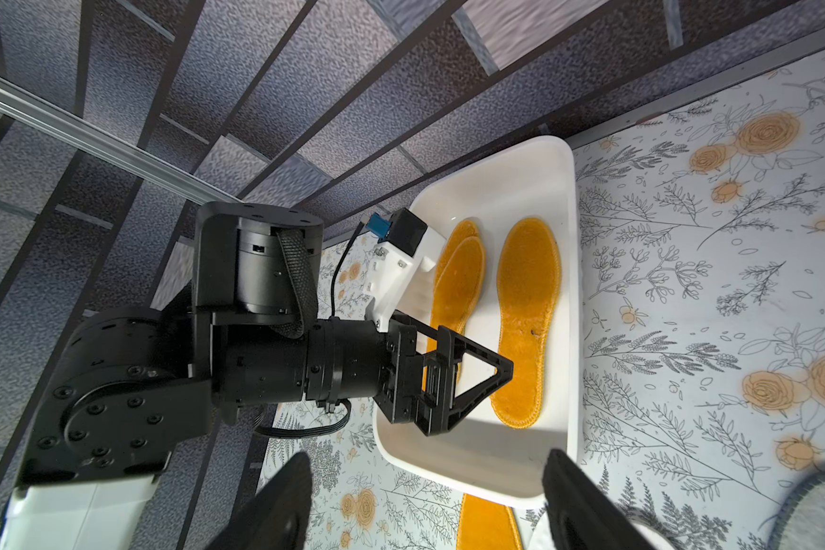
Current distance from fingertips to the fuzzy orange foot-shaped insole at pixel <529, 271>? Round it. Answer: Straight-line range from the fingertips to the fuzzy orange foot-shaped insole at pixel <529, 271>: 0.32 meters.
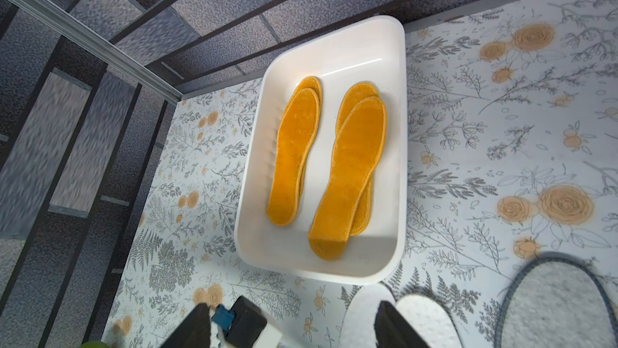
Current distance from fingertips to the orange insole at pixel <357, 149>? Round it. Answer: Straight-line range from the fingertips to the orange insole at pixel <357, 149>: 0.30 meters.
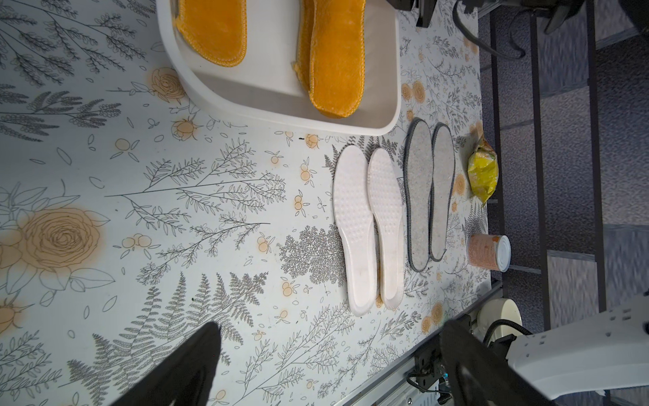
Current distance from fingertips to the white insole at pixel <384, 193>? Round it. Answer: Straight-line range from the fingertips to the white insole at pixel <384, 193>: 0.28 meters.
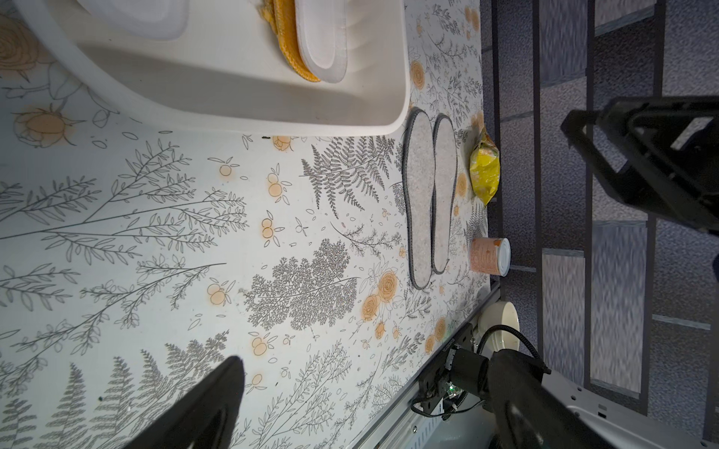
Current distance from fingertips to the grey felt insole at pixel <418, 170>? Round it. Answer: Straight-line range from the fingertips to the grey felt insole at pixel <418, 170>: 0.33 meters.
